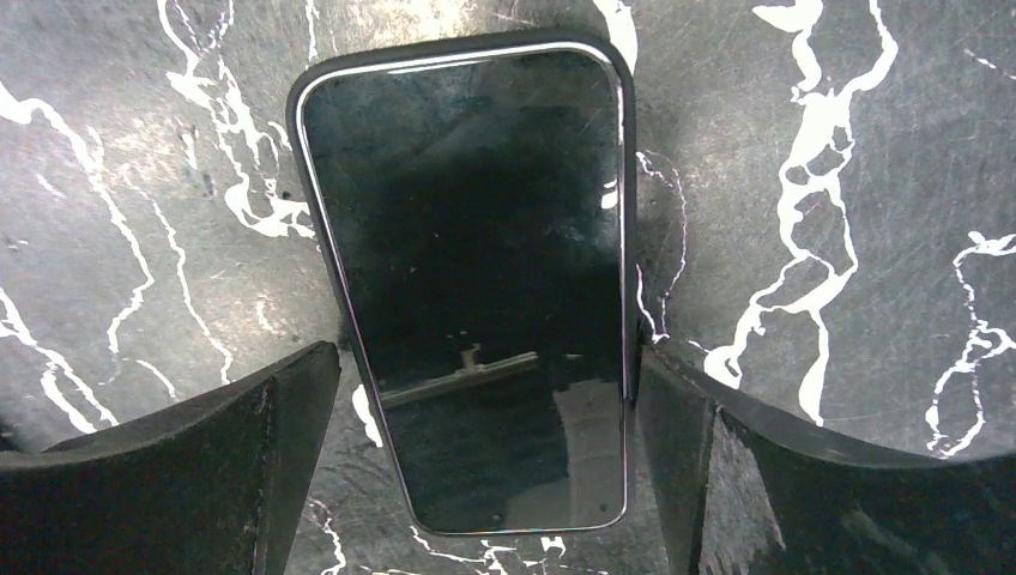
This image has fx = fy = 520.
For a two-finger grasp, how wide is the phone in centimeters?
Around 7.6 centimeters.

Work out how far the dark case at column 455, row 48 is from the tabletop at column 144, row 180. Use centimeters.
Around 9.0 centimeters.

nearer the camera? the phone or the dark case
The dark case.

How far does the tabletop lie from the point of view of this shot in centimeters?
Around 13.3 centimeters.

